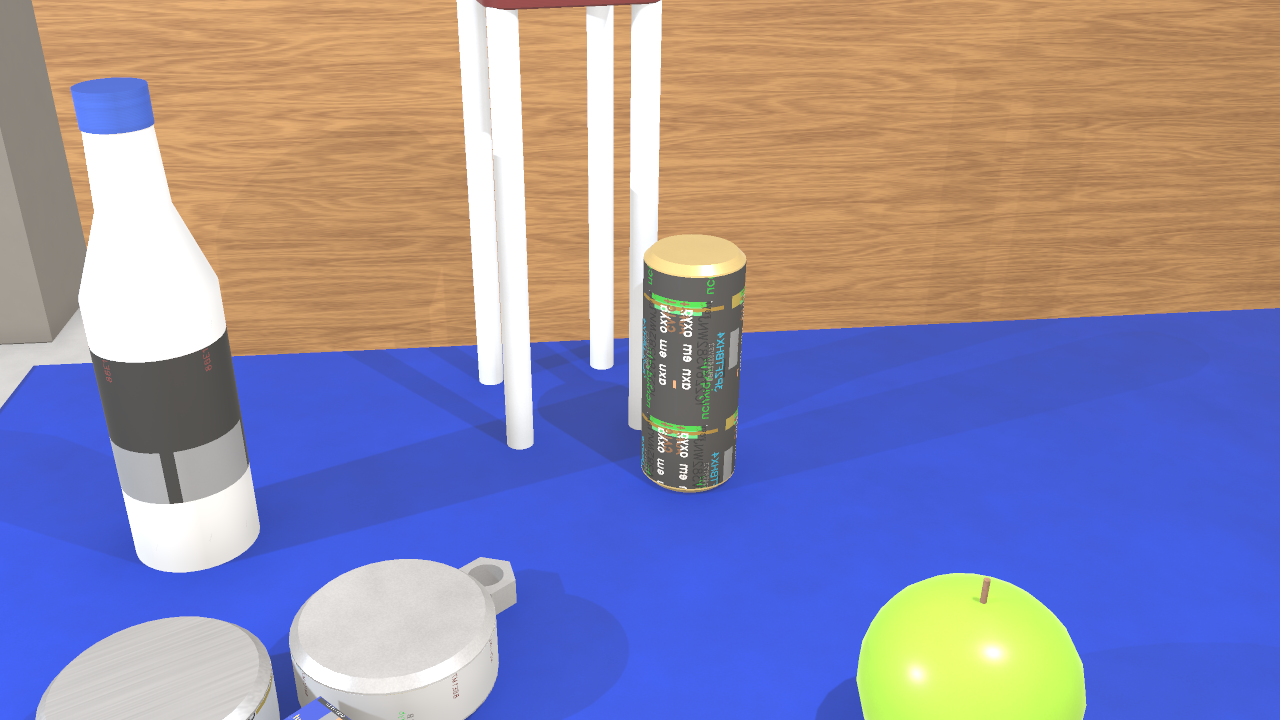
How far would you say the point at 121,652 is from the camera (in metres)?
0.450

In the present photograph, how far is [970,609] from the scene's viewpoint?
1.356ft

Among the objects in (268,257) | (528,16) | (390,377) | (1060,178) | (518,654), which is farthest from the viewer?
(1060,178)

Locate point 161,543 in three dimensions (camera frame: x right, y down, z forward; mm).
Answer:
(-231, 89, 546)

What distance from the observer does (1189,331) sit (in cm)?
81.8

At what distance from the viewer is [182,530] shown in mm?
543

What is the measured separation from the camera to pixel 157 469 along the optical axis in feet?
1.728

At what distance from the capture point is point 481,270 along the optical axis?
27.43 inches

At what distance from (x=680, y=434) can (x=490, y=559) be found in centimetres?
12.4

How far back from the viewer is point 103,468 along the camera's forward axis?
637mm

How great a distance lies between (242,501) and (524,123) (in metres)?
0.432

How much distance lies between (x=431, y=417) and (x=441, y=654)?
26.1 centimetres

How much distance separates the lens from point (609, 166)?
2.277ft

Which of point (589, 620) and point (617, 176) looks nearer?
point (589, 620)

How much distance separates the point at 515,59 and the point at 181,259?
0.613 ft

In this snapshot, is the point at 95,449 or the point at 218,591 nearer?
the point at 218,591

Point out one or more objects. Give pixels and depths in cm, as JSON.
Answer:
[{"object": "bottle", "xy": [159, 346], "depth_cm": 50.1}]

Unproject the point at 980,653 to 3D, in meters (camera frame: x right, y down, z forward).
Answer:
(0.120, 0.104, 0.400)
